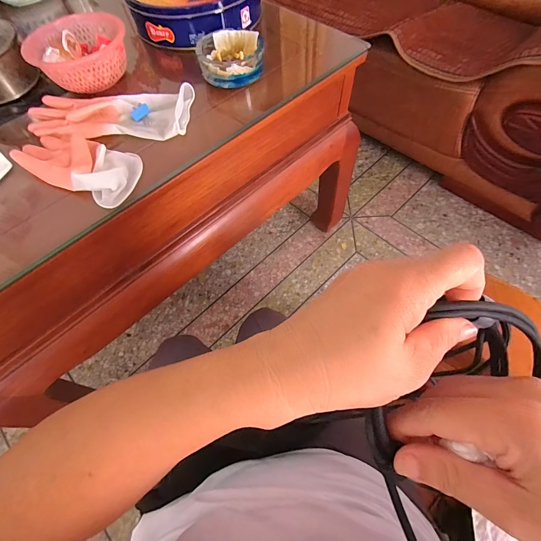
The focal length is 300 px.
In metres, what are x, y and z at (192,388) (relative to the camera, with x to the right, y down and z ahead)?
(-0.040, 0.061, 0.151)

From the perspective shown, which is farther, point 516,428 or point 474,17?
point 474,17

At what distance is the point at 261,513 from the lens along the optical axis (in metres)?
0.272

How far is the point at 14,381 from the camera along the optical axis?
0.518 metres

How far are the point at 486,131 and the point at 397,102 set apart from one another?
31.7cm

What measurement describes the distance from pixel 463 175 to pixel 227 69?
0.974 m

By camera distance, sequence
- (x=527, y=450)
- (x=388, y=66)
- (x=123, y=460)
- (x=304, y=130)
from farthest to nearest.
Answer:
(x=388, y=66)
(x=304, y=130)
(x=123, y=460)
(x=527, y=450)

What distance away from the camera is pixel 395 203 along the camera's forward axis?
118.1cm

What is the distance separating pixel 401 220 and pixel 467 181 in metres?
0.270

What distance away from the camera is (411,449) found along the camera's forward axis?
0.163 m

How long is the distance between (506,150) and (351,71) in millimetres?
644

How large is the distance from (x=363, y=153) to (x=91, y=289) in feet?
3.976

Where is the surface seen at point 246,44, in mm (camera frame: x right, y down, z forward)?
(-46, -442, 576)

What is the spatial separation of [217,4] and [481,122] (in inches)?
33.20

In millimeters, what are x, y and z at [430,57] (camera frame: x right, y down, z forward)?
(513, -683, 946)

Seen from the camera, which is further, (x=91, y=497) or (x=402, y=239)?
(x=402, y=239)

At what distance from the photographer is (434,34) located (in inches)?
39.89

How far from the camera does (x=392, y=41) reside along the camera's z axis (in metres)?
0.957

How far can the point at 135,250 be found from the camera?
541 mm

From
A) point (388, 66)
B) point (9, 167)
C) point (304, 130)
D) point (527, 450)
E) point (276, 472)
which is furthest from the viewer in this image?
point (388, 66)

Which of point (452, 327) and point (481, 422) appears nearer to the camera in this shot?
point (481, 422)

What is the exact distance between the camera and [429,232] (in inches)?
43.64

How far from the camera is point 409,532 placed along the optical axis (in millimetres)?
170
